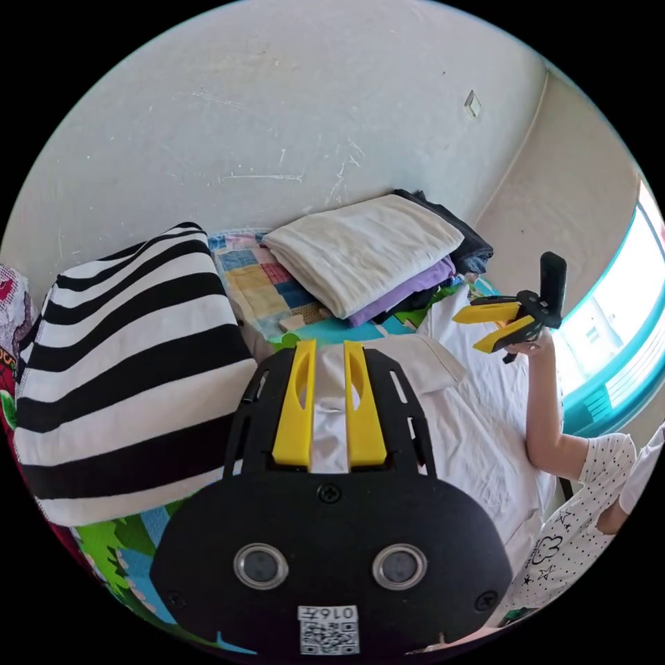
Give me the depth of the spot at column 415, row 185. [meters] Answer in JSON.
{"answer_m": 0.573}
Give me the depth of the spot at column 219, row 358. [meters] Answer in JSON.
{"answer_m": 0.139}
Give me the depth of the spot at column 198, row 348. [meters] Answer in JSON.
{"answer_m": 0.134}
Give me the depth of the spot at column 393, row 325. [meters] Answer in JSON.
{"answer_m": 0.379}
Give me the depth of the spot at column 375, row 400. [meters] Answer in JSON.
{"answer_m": 0.082}
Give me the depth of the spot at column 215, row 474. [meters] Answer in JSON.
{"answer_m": 0.102}
